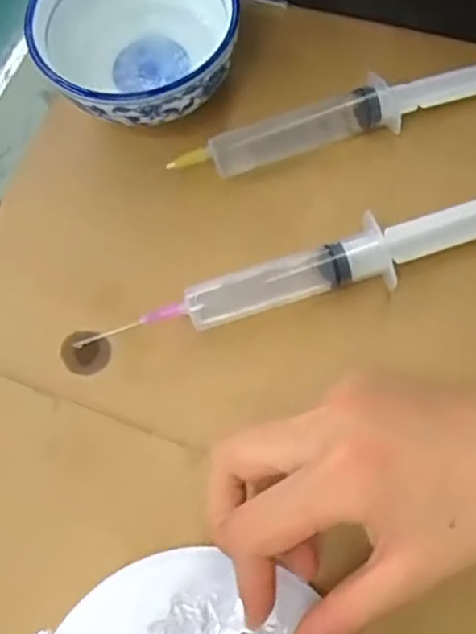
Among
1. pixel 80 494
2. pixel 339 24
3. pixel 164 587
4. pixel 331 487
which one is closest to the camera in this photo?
pixel 331 487

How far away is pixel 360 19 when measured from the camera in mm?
364

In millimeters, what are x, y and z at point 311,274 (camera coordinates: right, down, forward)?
(33, -19, 291)

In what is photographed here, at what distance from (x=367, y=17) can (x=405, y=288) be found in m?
0.172

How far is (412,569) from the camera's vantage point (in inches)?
8.07

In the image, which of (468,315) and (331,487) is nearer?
(331,487)

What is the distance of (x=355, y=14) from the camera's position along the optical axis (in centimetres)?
36.3

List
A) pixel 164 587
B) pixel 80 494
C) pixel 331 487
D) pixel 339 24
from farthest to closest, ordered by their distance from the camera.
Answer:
1. pixel 339 24
2. pixel 80 494
3. pixel 164 587
4. pixel 331 487

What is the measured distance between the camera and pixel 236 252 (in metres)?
0.312

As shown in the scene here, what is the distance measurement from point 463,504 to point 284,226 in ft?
0.529

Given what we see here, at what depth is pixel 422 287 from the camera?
296 mm

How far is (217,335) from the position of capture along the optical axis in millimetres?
298

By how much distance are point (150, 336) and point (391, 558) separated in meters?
0.148

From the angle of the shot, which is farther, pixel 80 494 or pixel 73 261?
pixel 73 261

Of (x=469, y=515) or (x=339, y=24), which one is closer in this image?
(x=469, y=515)

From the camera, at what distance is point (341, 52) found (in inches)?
14.64

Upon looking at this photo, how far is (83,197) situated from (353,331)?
0.515ft

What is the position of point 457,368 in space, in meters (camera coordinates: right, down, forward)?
(0.095, 0.022, 0.274)

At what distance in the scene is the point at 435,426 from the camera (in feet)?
0.694

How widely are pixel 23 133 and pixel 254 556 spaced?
0.860ft

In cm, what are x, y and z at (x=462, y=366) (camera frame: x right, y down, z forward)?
(9.8, 2.2, 27.5)

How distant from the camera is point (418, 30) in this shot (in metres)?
0.356

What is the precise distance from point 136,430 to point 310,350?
3.32 inches
